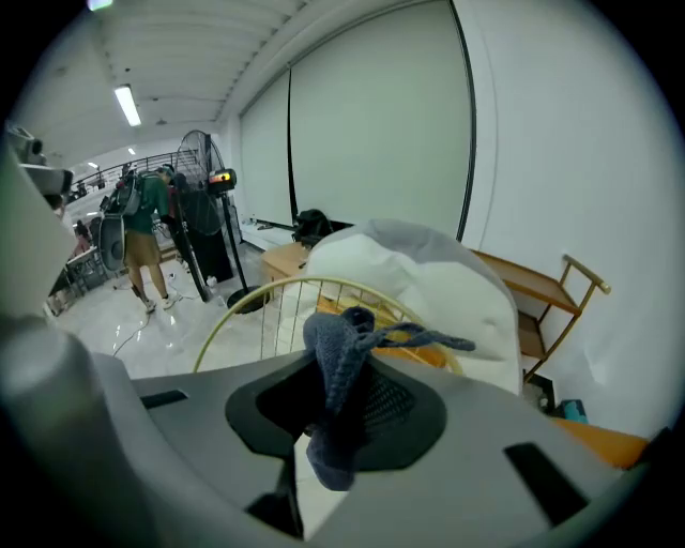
In this picture, how far from the camera is the cloth at (340, 369)? (Unit: meters)
0.08m.

What's the additional depth of point (245, 238) compared with point (295, 174)? (Unit: meters)
1.22m.

Not the pixel distance, the real one: how far is the cloth at (340, 369) from point (295, 174)? (Unit: meters)
1.94m.

Which is nearer to us in this shot, point (354, 206) or point (465, 231)?
Point (465, 231).

If I'm looking through this camera, how far away is point (197, 255)? (Unit: meters)
1.26m.

Which has the larger depth value, point (315, 125) or point (294, 181)?
Point (294, 181).

Work out how far point (354, 206) is from point (315, 125). (Unit: meters)
0.90m.

